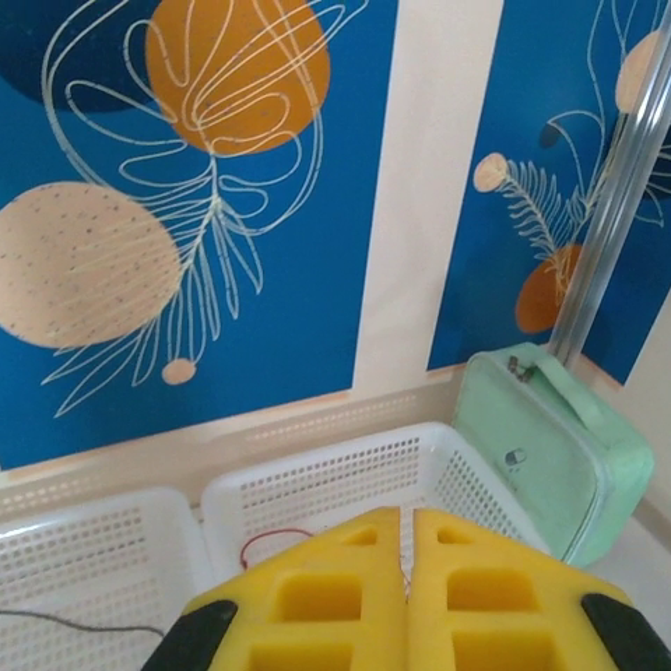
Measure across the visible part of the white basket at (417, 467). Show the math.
Physical size: about 35.8 cm
Edge pixels: (205, 540), (502, 483)
Apparent size = sqrt((502 - 205)^2 + (540 - 483)^2) = 302 px
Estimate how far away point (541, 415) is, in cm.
64.9
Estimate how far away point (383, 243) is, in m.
0.668
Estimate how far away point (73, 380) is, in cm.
56.8
